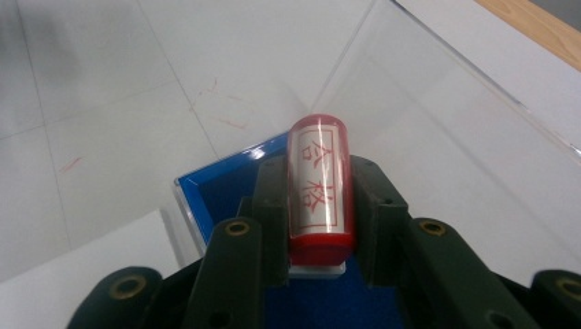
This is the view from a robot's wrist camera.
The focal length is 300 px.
Q1. which is nearer, the surface at 554,93 or the surface at 481,170
A1. Comparing how far the surface at 554,93 and the surface at 481,170 are from the camera, the nearer is the surface at 481,170.

Q2. Which is farther out, the surface at 122,19 or the surface at 576,237?
A2. Comparing the surface at 576,237 and the surface at 122,19, the more distant object is the surface at 122,19.

Q3. How far is it from the surface at 552,161 over to the surface at 318,302, in centimeters?
A3. Measured in 3D, the distance from the surface at 552,161 to the surface at 318,302 is 19.2 cm.

Q4. what is distance between the surface at 122,19 and the surface at 226,185
Answer in centimeters.
A4. Measured point to point, the surface at 122,19 and the surface at 226,185 are 19.7 cm apart.

Q5. Which is the more faraway one, the surface at 318,302 or the surface at 226,185?
A5. As for the surface at 318,302 and the surface at 226,185, the farther away is the surface at 226,185.

Q6. Where along the depth axis is the surface at 552,161, counting from the camera, in centimeters?
A6. From where the picture was taken, the surface at 552,161 is about 20.3 cm away.

